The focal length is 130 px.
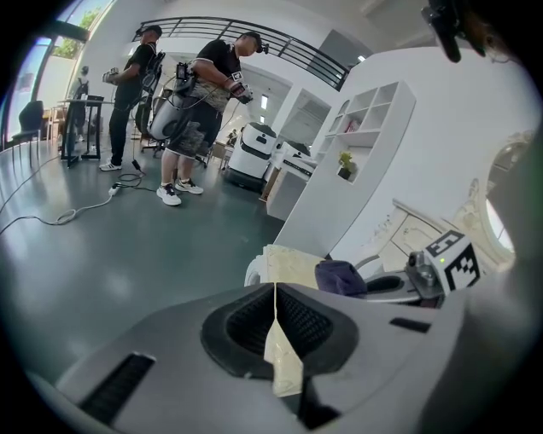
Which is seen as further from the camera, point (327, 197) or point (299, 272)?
point (327, 197)

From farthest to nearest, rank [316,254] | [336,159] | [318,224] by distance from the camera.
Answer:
[336,159] → [316,254] → [318,224]

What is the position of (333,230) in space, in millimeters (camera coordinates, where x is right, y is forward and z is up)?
(552, 1078, -122)

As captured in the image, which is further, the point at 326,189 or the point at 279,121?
the point at 279,121

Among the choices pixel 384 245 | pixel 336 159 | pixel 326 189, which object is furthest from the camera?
pixel 336 159

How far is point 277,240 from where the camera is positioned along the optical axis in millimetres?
1074

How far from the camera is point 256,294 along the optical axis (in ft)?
0.275

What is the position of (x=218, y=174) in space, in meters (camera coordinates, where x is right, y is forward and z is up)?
(-1.007, 2.263, 0.808)

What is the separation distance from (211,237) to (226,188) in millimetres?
1143

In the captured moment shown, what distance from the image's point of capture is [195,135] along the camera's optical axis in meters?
0.843

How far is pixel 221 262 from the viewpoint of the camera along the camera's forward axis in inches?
29.19

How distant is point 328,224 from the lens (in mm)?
1042

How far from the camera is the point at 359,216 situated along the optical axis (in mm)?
1009

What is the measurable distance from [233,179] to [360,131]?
185.0 cm

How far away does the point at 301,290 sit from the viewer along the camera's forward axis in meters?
0.088

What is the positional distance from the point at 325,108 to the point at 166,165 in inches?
136.92

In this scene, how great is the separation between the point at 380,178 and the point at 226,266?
4.465ft

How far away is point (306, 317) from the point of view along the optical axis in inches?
2.64

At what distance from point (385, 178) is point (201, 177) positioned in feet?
7.312

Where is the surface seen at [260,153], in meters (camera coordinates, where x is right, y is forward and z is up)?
(-0.175, 1.969, 1.033)

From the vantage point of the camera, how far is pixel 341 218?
3.368 feet

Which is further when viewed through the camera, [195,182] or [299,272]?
[195,182]

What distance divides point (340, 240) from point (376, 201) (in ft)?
1.560
